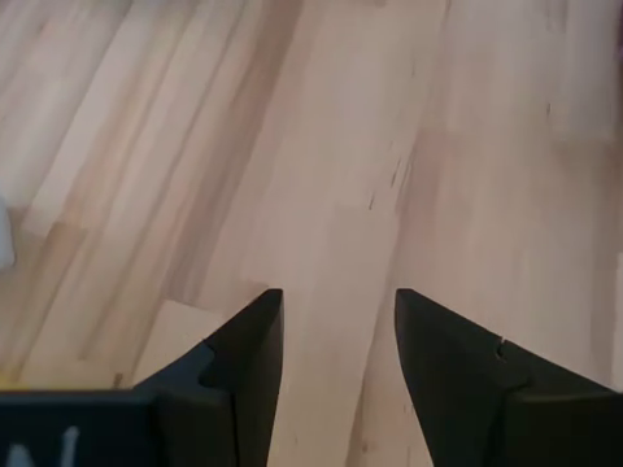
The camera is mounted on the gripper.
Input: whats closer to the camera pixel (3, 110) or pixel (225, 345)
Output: pixel (225, 345)
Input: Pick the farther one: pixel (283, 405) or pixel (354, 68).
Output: pixel (354, 68)
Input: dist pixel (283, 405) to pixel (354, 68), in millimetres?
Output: 254
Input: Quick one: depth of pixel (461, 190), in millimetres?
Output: 298
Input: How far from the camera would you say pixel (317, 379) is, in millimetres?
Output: 260
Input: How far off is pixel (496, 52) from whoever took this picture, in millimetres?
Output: 335
